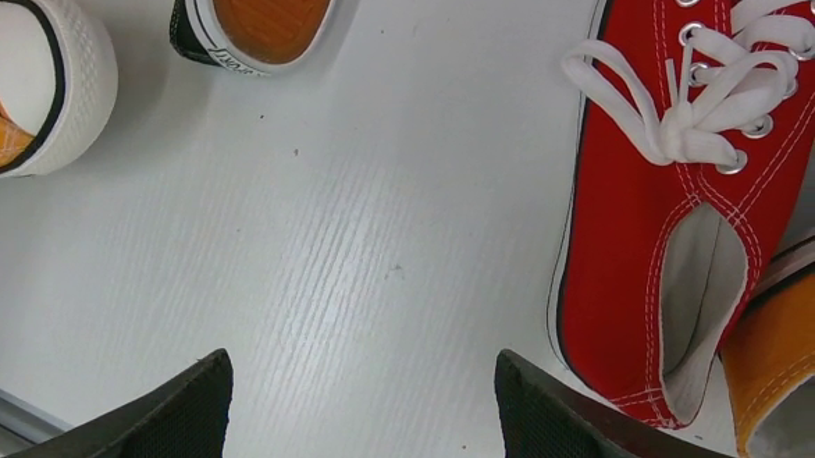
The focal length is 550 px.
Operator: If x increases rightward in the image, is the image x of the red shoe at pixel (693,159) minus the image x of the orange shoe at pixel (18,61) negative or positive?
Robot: positive
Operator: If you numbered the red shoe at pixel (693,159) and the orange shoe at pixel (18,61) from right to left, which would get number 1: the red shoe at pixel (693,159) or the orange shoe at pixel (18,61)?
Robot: the red shoe
